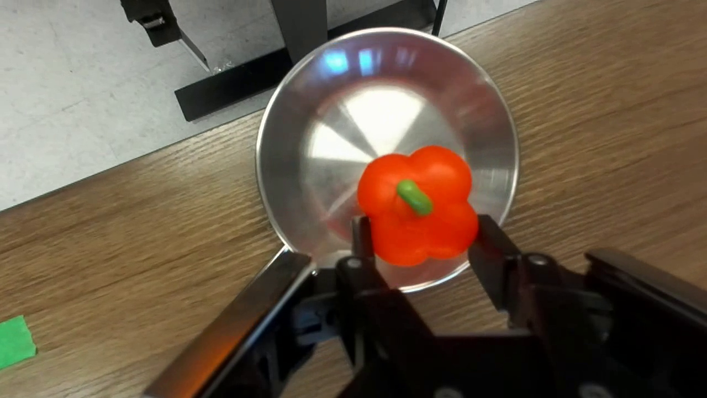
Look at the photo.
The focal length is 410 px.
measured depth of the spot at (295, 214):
9in.
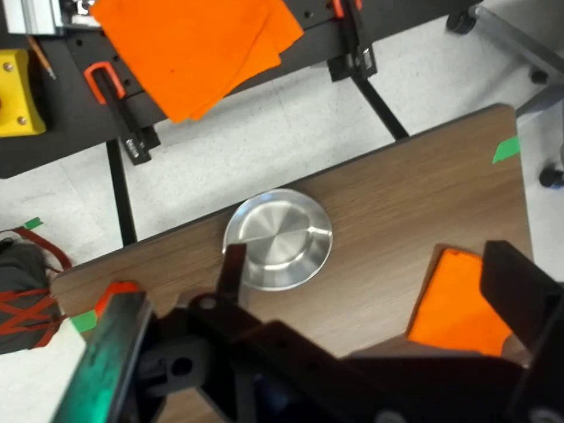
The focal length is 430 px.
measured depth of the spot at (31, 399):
53in.
